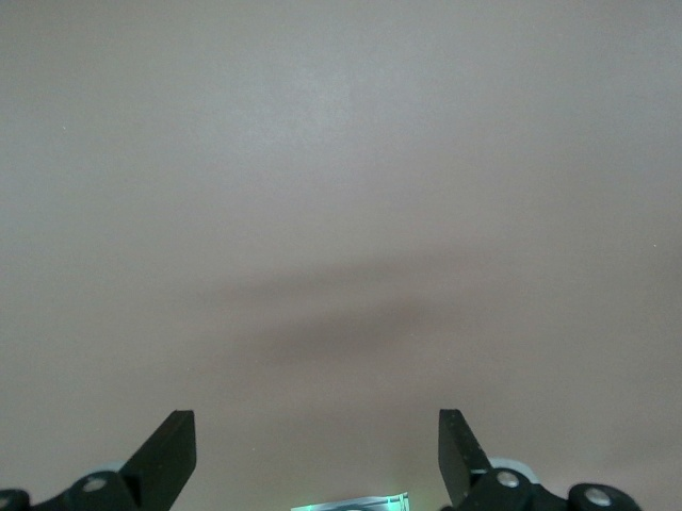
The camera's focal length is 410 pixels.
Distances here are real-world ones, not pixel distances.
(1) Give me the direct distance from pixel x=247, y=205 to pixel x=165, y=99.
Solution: 0.173 m.
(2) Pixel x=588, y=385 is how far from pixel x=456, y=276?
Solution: 0.286 m.
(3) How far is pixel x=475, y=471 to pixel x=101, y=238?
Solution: 0.600 m.
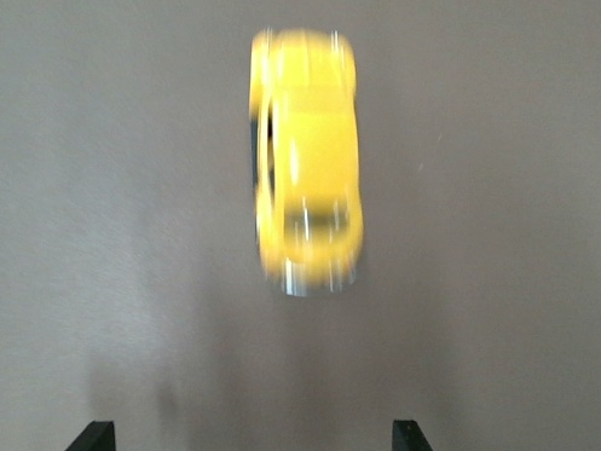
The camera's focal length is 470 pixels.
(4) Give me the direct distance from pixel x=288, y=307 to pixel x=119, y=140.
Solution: 0.107 m.
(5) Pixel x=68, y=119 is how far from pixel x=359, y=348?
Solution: 0.167 m.
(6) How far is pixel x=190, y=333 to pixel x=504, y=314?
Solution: 0.148 m.
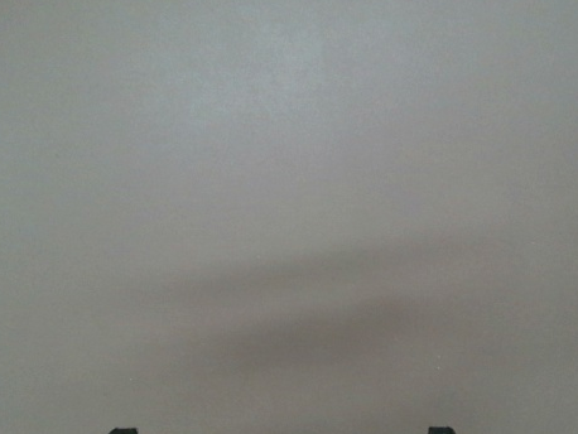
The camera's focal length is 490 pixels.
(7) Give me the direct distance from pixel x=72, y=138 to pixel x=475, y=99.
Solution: 0.464 m.
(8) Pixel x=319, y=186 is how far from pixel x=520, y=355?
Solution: 0.339 m.
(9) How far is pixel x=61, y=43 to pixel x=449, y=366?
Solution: 0.597 m.
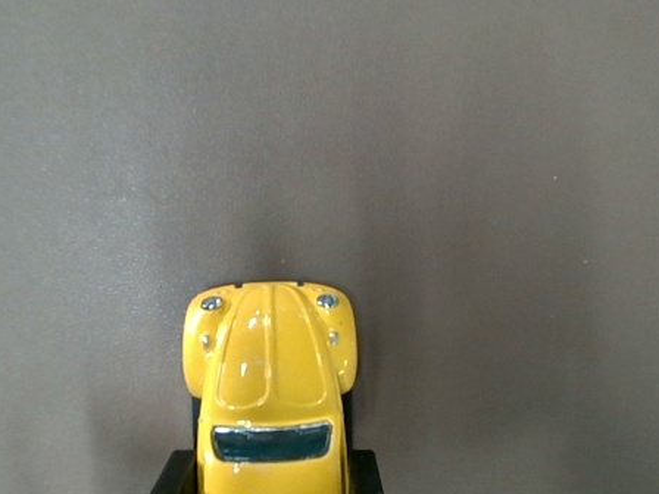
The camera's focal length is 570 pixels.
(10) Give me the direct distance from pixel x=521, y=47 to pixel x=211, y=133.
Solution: 0.098 m.
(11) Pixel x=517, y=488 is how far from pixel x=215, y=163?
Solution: 0.135 m.
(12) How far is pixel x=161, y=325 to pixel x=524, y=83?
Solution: 0.132 m.
